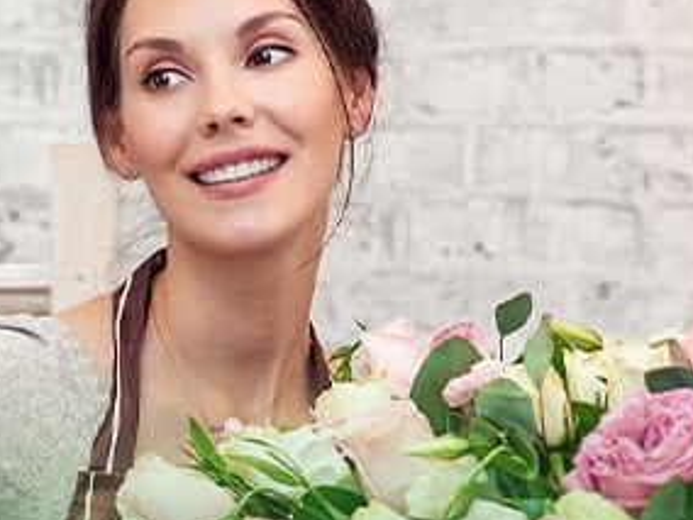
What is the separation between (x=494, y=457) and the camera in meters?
0.82

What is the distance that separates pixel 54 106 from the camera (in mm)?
3058

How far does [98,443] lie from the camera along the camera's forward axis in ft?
5.04

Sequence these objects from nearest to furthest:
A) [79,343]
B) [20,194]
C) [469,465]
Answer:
[469,465]
[79,343]
[20,194]

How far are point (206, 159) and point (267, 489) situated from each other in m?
0.65

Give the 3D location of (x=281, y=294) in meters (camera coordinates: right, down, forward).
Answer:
(-0.05, 0.02, 1.60)

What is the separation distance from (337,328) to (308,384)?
1422mm

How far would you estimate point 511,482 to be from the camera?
0.83m

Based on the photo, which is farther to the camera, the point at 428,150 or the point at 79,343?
the point at 428,150

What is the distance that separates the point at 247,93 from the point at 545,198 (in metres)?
1.67

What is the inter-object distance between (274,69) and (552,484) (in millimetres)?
736

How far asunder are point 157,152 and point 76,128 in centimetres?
160

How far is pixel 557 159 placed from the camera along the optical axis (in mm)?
3122

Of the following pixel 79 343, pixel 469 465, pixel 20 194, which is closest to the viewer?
pixel 469 465

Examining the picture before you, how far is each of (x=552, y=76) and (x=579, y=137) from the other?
9 cm

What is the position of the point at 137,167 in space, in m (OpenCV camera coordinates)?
(-0.15, -0.06, 1.54)

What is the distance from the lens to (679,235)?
314 cm

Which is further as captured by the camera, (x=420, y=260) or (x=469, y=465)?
(x=420, y=260)

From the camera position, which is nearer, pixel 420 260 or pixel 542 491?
pixel 542 491

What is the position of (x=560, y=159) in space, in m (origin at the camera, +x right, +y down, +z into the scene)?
(0.30, -0.14, 3.12)

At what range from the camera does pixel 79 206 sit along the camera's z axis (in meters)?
2.66

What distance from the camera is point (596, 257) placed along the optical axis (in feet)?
10.3

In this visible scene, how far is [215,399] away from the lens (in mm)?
1596
